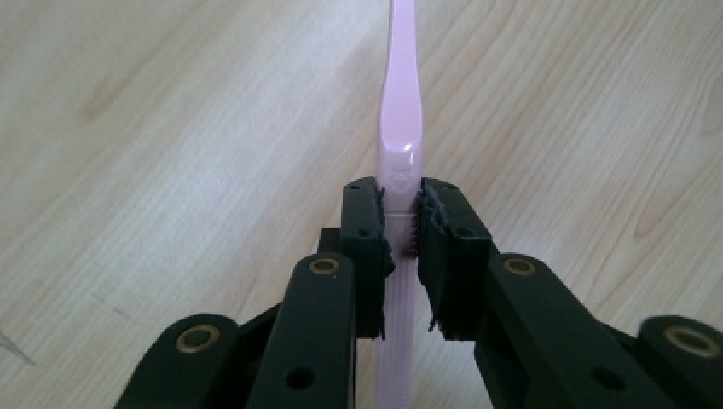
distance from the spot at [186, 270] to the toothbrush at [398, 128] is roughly 4.1in
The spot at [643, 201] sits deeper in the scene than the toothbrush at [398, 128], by 2.7in.
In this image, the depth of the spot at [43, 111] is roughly 5.6in.
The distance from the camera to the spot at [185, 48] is 5.8in.
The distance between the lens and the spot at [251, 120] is 5.9in.
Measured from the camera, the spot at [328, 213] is 6.1in away.
